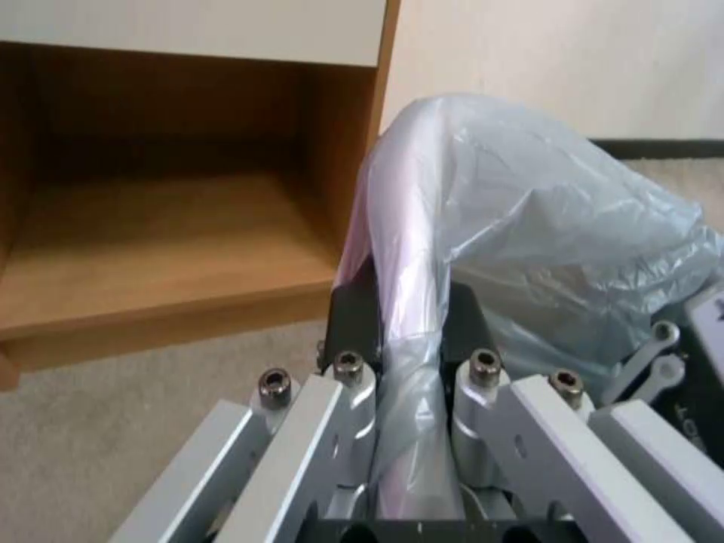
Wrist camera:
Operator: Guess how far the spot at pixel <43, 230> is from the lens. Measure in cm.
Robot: 44.8 centimeters
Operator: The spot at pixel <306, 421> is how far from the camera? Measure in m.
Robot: 0.078 meters
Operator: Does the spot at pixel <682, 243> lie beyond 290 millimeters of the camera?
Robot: No
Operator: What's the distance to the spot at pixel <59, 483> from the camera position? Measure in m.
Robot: 0.365 meters
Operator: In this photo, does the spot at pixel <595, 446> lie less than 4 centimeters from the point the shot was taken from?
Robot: No
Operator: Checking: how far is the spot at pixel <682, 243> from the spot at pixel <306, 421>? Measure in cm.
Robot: 17.1 centimeters
